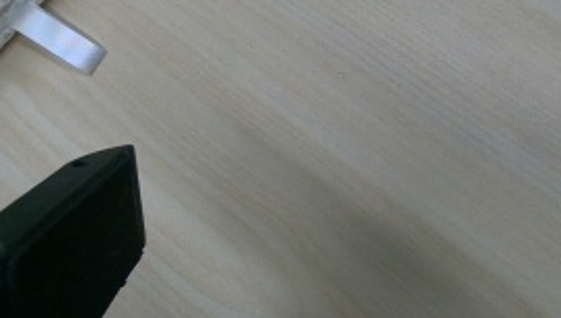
| pixel (x=295, y=172) distance from lens (meters) | 0.147 |
| pixel (x=463, y=58) to pixel (x=374, y=261) straight line (meters) | 0.072 |
| white tag (x, y) | (x=58, y=38) |
